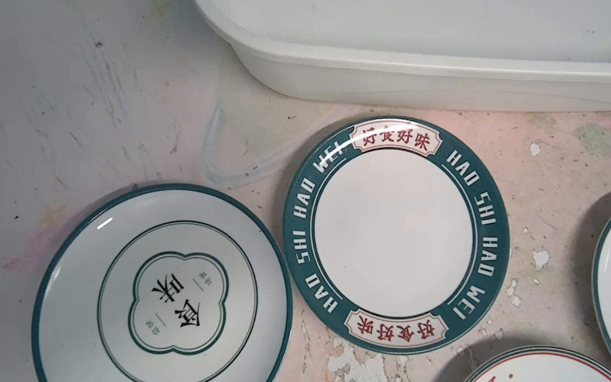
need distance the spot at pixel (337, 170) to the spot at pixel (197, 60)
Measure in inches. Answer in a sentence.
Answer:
The distance from the spot at pixel (337, 170) to the spot at pixel (197, 60) is 6.3 inches.
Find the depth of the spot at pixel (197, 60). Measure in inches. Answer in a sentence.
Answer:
Relative to the camera, the spot at pixel (197, 60) sits at a depth of 14.0 inches.
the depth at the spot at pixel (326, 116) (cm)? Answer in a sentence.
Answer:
The spot at pixel (326, 116) sits 33.6 centimetres from the camera.
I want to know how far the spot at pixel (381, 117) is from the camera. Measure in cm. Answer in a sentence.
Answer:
Along the camera's viewing axis, the spot at pixel (381, 117) is 31.5 centimetres out.
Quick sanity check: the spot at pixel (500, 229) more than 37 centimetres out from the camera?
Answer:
No
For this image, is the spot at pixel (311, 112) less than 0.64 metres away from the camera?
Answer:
Yes
